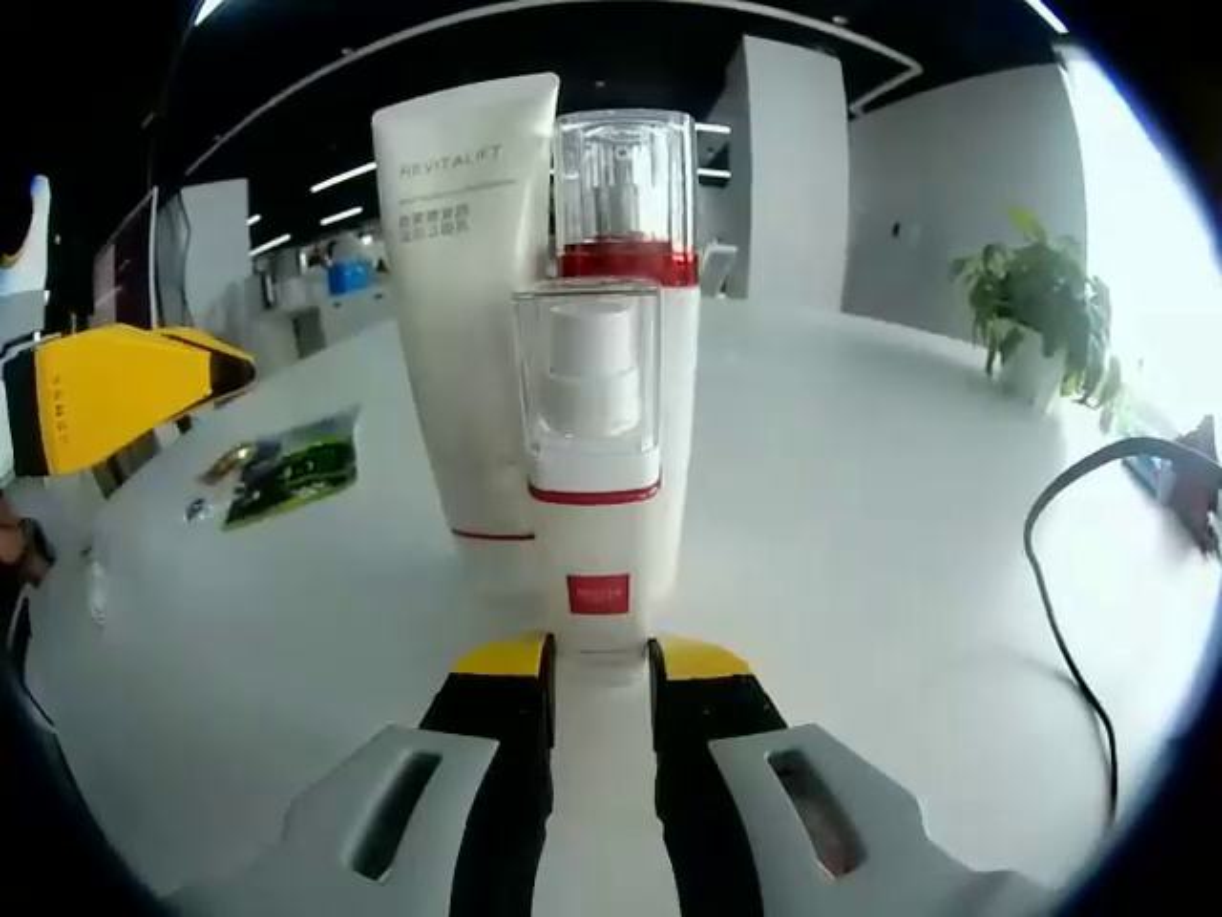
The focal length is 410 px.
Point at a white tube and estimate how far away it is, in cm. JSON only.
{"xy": [464, 153], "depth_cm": 8.6}
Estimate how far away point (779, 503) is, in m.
0.211
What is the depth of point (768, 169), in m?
1.932
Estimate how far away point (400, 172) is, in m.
0.086
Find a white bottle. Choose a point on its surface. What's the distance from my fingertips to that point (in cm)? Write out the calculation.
Where the fingertips would meet: at (637, 625), depth ≈ 12.8 cm
White bottle: at (587, 333), depth ≈ 7.5 cm
Forward = object depth - fingertip depth = 7.5 - 12.8 = -5.3 cm
Right of the fingertips ≈ -1.5 cm
Down from the fingertips ≈ -8.0 cm
Total distance = √(forward² + right² + down²) = √((-5.3)² + (-1.5)² + (-8.0)²) = 9.7 cm
